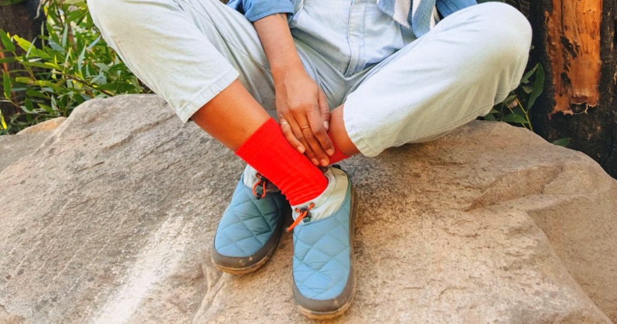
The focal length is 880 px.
range to the red sock located at (282,164): 1.41 metres
pixel (165,54) camera depth: 1.38 metres
the shoe sole located at (353,264) distance from lens: 1.40 metres
pixel (490,177) camera range: 1.58 metres
depth reading for the blue quilted shoe located at (325,250): 1.39 metres
camera range to pixel (430,259): 1.43 metres
the blue quilted shoe located at (325,250) to the red sock located at (282,164) dist: 0.15 metres
